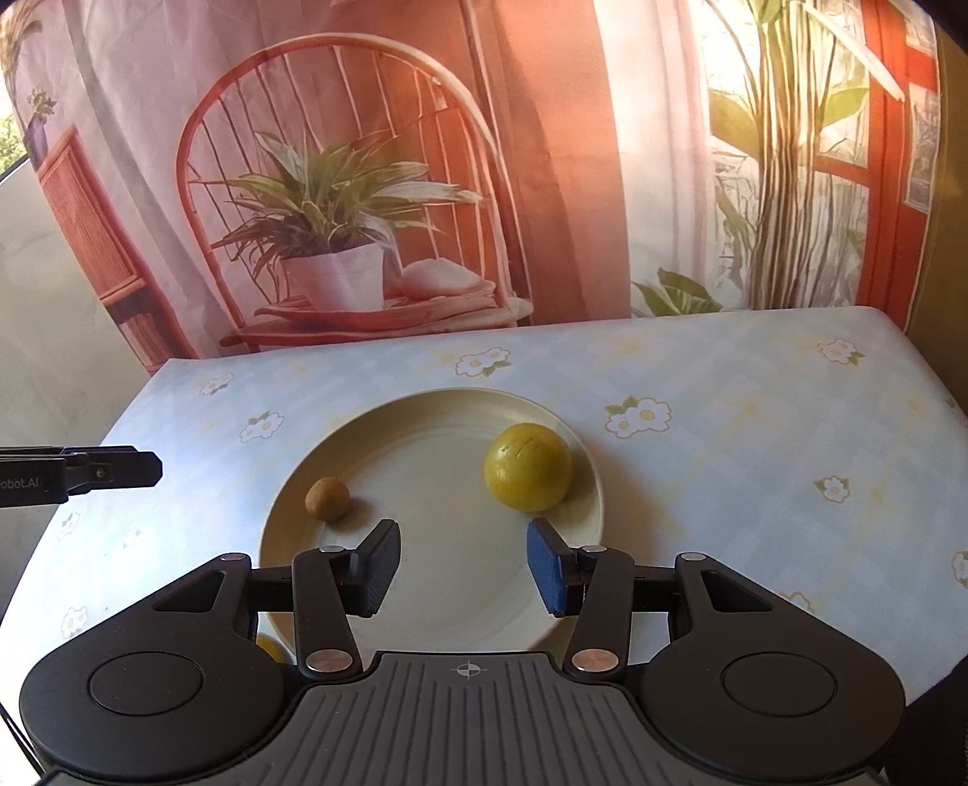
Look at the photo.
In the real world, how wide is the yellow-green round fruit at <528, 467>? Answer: In reality, the yellow-green round fruit at <528, 467> is 0.046 m wide.
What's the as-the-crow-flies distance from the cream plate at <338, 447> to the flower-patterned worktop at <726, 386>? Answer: The 3D distance between the cream plate and the flower-patterned worktop comes to 0.274 m.
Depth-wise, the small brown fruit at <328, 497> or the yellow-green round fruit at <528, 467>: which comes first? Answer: In the depth comparison of the small brown fruit at <328, 497> and the yellow-green round fruit at <528, 467>, the closer one is the yellow-green round fruit.
